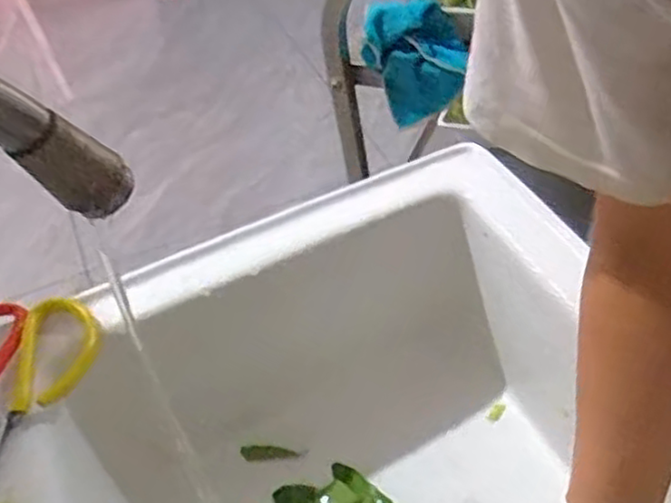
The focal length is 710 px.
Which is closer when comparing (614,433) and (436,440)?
(614,433)

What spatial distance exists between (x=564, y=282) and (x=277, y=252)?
0.230 meters

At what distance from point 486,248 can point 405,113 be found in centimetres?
33.1

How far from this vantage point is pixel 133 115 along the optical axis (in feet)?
7.611

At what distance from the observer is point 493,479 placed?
596mm

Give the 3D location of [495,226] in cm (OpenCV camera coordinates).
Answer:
(13.4, -2.1, 57.8)

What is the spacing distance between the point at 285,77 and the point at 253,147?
36.4 centimetres

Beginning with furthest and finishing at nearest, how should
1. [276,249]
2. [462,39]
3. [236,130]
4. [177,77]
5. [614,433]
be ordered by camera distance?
[177,77] → [236,130] → [462,39] → [276,249] → [614,433]

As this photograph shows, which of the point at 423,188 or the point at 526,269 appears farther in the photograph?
the point at 423,188

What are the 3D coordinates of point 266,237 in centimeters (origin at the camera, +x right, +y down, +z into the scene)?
(-5.1, -1.0, 59.6)

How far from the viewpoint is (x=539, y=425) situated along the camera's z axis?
592 mm

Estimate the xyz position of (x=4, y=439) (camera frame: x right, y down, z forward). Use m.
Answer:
(-0.203, 0.120, 0.496)

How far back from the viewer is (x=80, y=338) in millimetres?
555

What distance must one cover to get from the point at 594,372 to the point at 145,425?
0.389 metres

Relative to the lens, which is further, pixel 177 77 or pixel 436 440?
pixel 177 77

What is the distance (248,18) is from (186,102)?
1.553 feet

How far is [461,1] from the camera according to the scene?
0.866 meters

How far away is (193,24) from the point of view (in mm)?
2671

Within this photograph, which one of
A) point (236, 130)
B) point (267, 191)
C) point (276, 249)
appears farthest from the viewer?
point (236, 130)

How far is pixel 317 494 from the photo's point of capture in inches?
24.46

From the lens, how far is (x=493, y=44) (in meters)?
0.321

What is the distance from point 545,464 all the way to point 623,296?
290 mm

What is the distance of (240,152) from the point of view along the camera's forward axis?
2.012 metres
